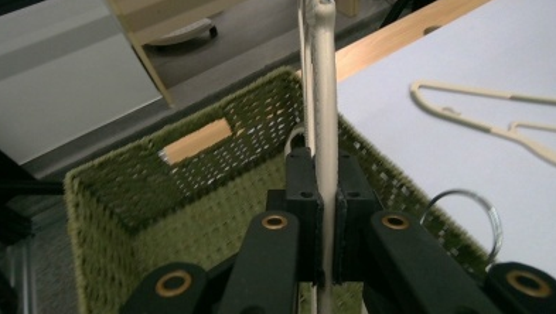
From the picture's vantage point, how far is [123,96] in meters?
1.37

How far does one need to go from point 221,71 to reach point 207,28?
36.2 centimetres

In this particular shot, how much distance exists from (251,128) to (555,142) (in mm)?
378

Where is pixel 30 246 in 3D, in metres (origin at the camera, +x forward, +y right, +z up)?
(1.164, -0.924, -0.335)

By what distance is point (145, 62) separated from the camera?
133.9 centimetres

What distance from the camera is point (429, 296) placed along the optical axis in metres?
0.05

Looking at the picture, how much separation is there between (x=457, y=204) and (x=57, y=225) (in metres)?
1.39

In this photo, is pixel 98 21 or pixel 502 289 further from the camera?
pixel 98 21

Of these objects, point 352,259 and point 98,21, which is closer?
point 352,259

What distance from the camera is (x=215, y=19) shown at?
200.3 cm

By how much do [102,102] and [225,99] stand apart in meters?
1.23

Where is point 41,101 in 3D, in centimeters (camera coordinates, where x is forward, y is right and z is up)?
(119.9, -91.2, 21.6)

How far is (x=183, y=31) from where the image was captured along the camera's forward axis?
1734mm

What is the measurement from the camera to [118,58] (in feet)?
4.13

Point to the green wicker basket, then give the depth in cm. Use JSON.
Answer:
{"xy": [128, 198], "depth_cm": 35.3}

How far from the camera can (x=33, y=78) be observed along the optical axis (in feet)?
3.75

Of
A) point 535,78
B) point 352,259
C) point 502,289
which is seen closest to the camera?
point 502,289

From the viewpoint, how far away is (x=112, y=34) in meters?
1.20
